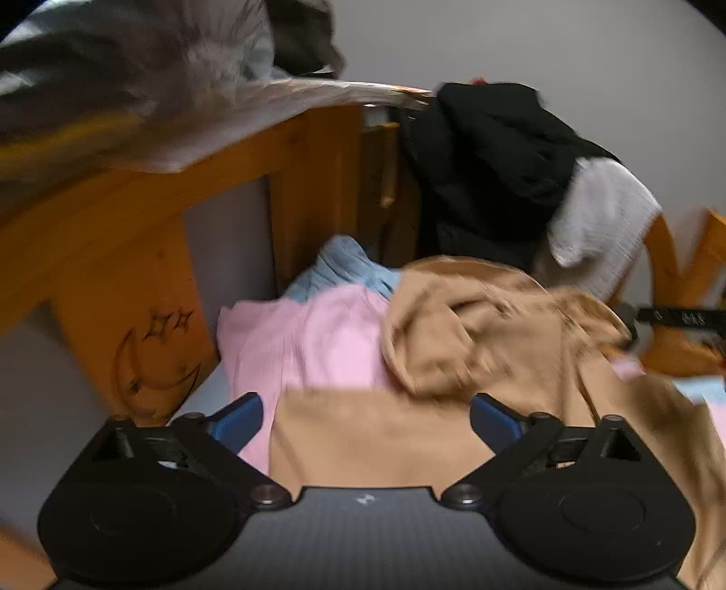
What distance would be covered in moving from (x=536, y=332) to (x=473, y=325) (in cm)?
5.3

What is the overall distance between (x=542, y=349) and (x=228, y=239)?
302 mm

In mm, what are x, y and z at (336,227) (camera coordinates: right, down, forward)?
(-43, -111, 414)

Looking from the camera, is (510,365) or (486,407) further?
(510,365)

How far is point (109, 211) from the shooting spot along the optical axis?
6.14 inches

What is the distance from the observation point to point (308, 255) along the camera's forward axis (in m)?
0.417

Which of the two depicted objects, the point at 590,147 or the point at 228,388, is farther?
the point at 590,147

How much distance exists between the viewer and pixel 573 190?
0.611 m

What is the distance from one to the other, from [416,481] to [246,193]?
30.2cm

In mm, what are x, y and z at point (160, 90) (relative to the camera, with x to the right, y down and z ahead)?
(-102, -110, 112)

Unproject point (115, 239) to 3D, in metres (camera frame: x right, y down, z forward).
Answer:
(-0.165, -0.049, 0.168)

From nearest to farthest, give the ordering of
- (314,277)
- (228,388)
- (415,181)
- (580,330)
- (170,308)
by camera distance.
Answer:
1. (170,308)
2. (228,388)
3. (580,330)
4. (314,277)
5. (415,181)

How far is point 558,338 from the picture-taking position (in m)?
0.250

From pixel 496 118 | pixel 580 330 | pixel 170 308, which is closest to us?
pixel 170 308

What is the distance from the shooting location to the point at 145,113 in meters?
0.117

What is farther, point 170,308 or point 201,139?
point 170,308

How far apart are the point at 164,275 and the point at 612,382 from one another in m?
0.422

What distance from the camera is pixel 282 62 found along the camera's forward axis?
0.255 metres

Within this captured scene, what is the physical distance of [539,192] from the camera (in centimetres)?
52.3

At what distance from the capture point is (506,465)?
7.0cm

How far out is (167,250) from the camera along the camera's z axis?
0.217m

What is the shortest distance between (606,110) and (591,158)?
1295mm

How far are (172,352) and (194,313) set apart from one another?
4.0cm
